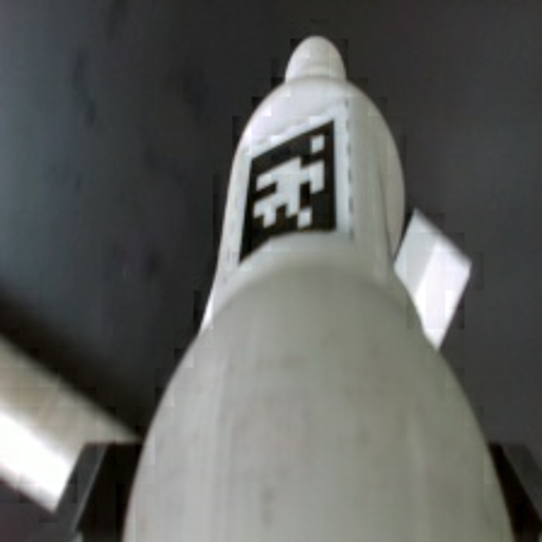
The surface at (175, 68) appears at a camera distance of 19.6 centimetres.
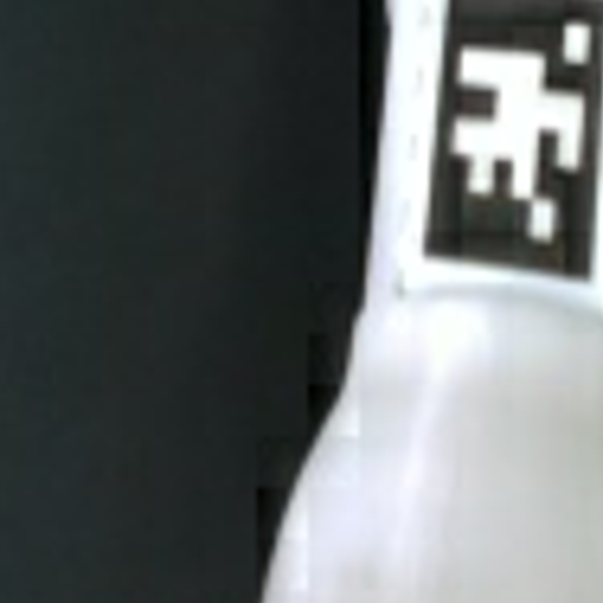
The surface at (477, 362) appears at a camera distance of 10.9 centimetres.
